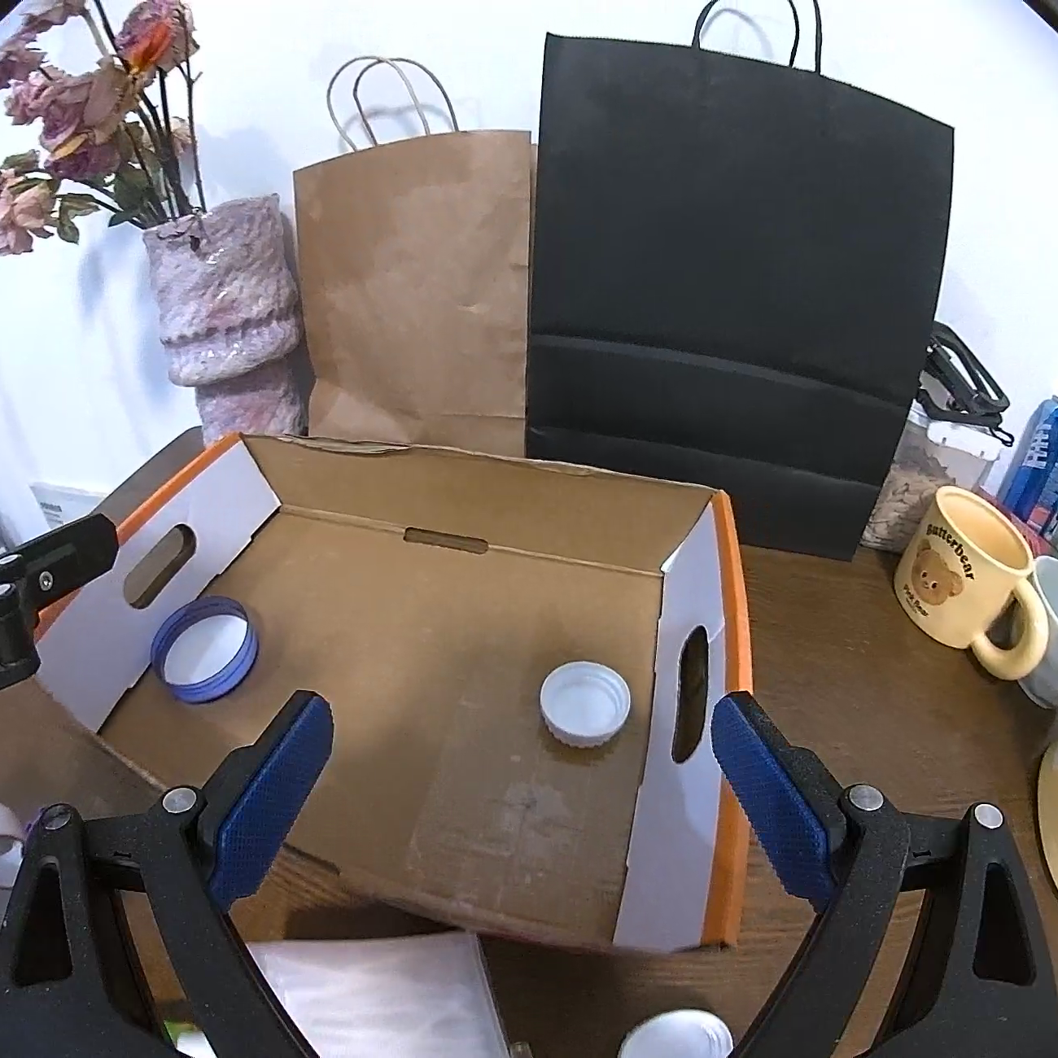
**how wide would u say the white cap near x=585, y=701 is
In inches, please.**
1.6 inches.

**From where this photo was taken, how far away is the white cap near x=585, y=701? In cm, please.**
21.6 centimetres.

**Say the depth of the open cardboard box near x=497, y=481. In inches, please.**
11.2 inches.

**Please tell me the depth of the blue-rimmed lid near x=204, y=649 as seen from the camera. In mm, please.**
243 millimetres.

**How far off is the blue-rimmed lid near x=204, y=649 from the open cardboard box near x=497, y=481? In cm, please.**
19.9 centimetres.

